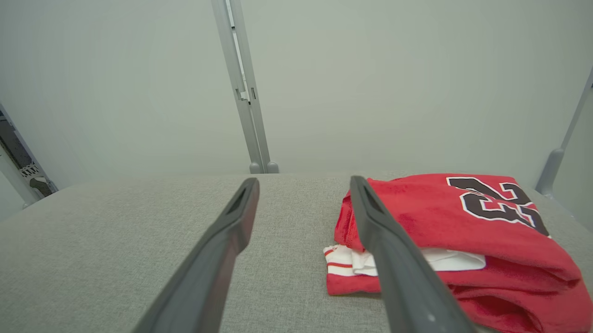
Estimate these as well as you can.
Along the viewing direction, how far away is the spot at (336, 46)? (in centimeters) 64
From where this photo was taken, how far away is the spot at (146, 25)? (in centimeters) 67
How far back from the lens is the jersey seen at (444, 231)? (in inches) 8
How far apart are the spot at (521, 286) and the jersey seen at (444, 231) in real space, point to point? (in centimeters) 7
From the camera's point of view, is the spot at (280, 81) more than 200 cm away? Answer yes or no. No.
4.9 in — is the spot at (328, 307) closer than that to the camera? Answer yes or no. No.
